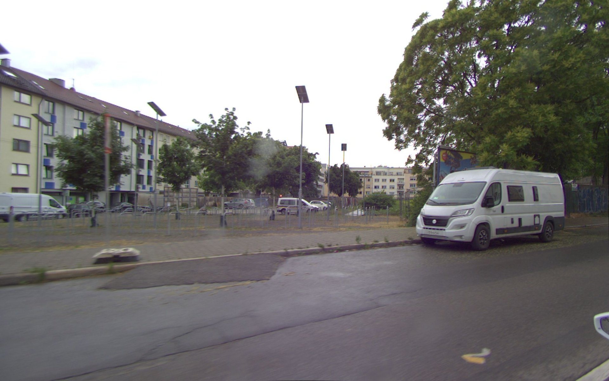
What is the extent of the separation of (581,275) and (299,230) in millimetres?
9282

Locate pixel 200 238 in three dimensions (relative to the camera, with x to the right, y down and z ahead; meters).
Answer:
(-3.76, 1.55, 11.06)

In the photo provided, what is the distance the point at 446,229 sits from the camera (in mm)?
9194

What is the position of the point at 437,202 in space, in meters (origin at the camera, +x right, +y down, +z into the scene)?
(4.19, 0.28, 9.99)

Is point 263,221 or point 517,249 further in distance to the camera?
point 263,221

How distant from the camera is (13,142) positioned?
3702 centimetres

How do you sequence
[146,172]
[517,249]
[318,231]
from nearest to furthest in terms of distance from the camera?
[517,249], [318,231], [146,172]

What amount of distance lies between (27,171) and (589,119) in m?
58.4

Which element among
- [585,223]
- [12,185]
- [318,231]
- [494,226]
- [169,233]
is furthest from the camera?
[12,185]

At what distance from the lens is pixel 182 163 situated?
26.3 meters

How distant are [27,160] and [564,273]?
50.9 metres

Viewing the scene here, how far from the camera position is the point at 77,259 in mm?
7176

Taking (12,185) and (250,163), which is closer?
(250,163)

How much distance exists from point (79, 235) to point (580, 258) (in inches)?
687

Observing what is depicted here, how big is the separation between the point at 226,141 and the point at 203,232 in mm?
4745

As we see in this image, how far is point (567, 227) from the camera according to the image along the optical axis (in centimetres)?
1458

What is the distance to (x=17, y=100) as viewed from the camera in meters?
37.2

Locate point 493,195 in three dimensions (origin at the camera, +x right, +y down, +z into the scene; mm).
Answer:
(5927, 93, 9911)

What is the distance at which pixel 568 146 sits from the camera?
57.3 feet

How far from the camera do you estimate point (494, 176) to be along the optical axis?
9.78 m

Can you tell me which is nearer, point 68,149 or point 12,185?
point 68,149

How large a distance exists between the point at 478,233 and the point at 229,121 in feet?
39.0

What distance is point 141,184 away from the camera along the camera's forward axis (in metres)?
56.1
